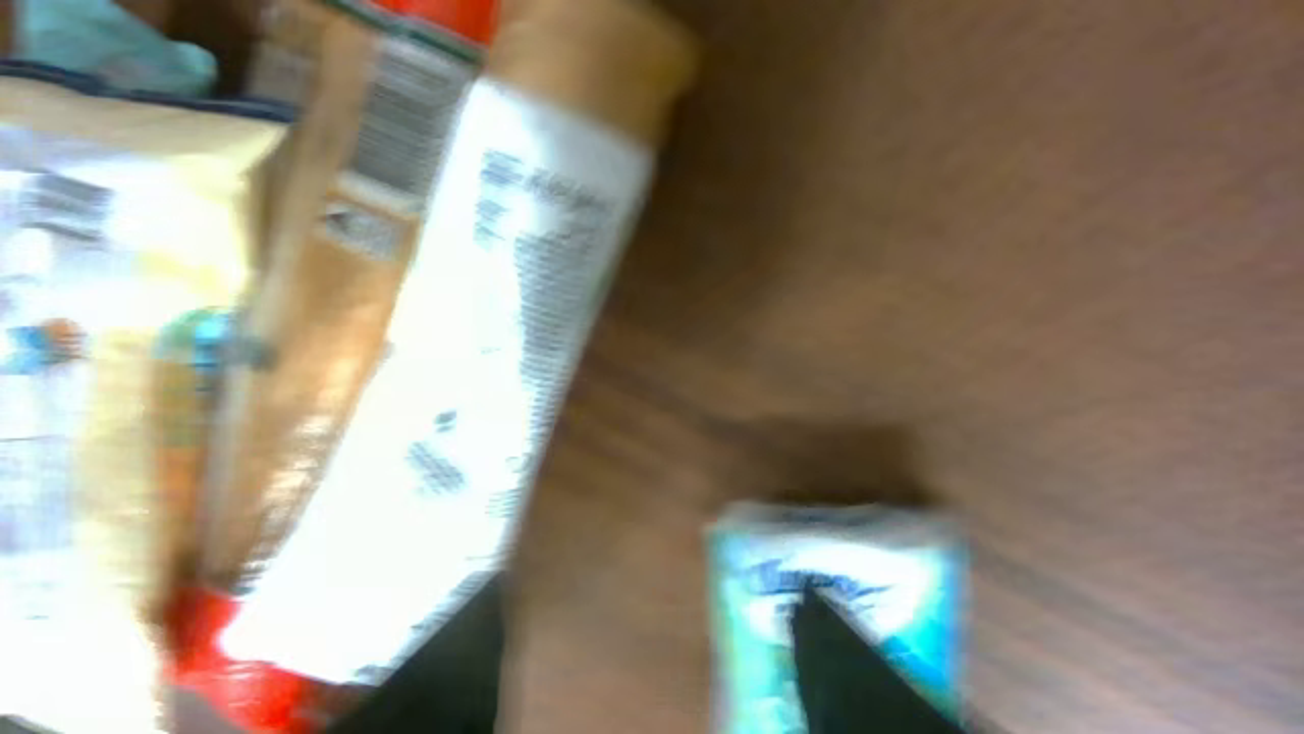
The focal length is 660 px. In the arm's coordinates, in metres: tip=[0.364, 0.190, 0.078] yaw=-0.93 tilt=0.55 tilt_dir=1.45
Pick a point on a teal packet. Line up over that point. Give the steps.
Teal packet: at (877, 557)
Where the gripper would land: (784, 479)
Error right in the image ≈ 0.026 m
Error up in the image ≈ -0.009 m
Image right, in the arm's axes = (cos(yaw), sin(yaw)) = (cos(-0.93), sin(-0.93)) = (0.598, -0.802)
Image up, in the arm's axes = (-sin(yaw), cos(yaw)) = (0.802, 0.598)
Move = error right × image right + error up × image up = 0.026 × (0.598, -0.802) + (-0.009) × (0.802, 0.598) = (0.008, -0.026) m
New position = tip + move = (0.364, 0.190) + (0.008, -0.026) = (0.372, 0.164) m
Length of the move = √(0.008² + (-0.026)²) = 0.027 m
Already lined up (within 0.02 m)? 0.027 ≥ 0.02, so no
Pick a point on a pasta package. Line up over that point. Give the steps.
Pasta package: at (129, 213)
Where the gripper would land: (784, 479)
Error right in the image ≈ -0.151 m
Error up in the image ≈ 0.069 m
Image right, in the arm's axes = (cos(yaw), sin(yaw)) = (cos(-0.93), sin(-0.93)) = (0.598, -0.802)
Image up, in the arm's axes = (-sin(yaw), cos(yaw)) = (0.802, 0.598)
Move = error right × image right + error up × image up = -0.151 × (0.598, -0.802) + 0.069 × (0.802, 0.598) = (-0.035, 0.162) m
New position = tip + move = (0.364, 0.190) + (-0.035, 0.162) = (0.329, 0.352) m
Length of the move = √((-0.035)² + 0.162²) = 0.166 m
Already lined up (within 0.02 m)? 0.166 ≥ 0.02, so no
